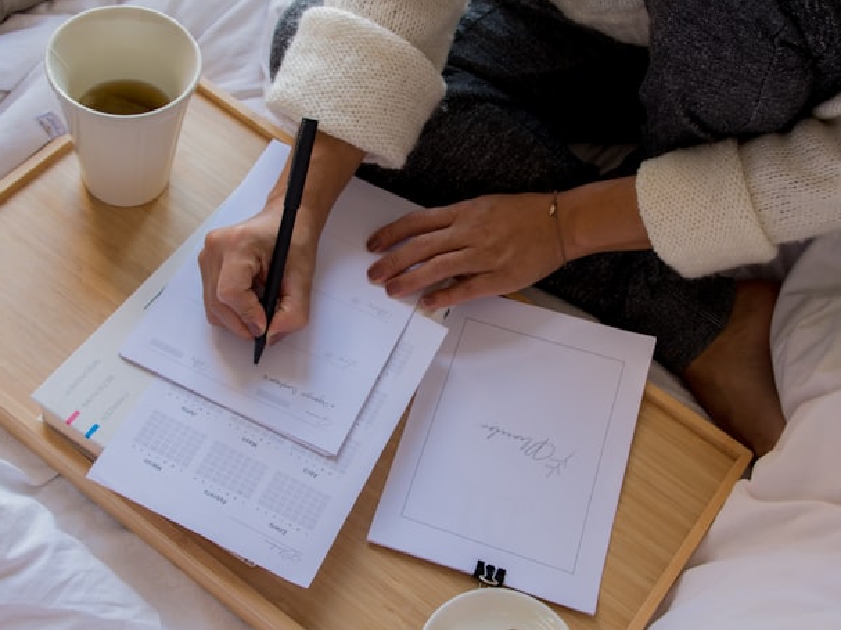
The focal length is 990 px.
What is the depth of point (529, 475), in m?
0.781
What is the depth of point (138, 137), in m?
0.796
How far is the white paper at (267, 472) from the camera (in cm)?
71.3
